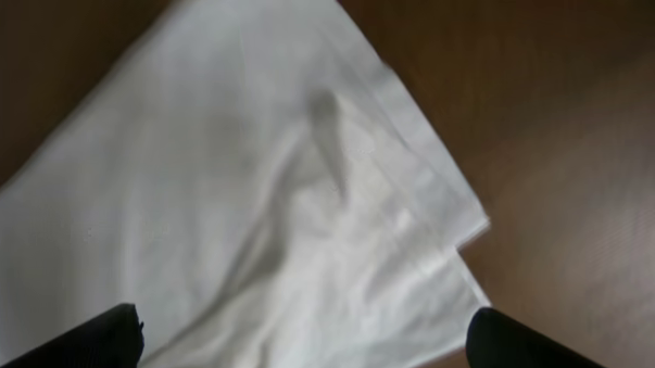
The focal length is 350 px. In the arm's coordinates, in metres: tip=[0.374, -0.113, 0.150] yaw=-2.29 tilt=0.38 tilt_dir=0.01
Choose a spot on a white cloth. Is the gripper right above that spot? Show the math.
White cloth: pixel (243, 199)
Going straight down, the gripper lands at: (363, 212)
Error right in the image ≈ -0.091 m
Error up in the image ≈ 0.005 m
Image right, in the arm's axes = (cos(yaw), sin(yaw)) = (cos(-2.29), sin(-2.29)) = (-0.659, -0.752)
Image up, in the arm's axes = (-sin(yaw), cos(yaw)) = (0.752, -0.659)
Move = error right · image right + error up · image up = -0.091 · (-0.659, -0.752) + 0.005 · (0.752, -0.659) = (0.064, 0.065) m
New position = tip + move = (0.374, -0.113) + (0.064, 0.065) = (0.438, -0.048) m
Distance to move = √(0.064² + 0.065²) = 0.091 m
Lined up (within 0.02 m)? 0.091 ≥ 0.02, so no
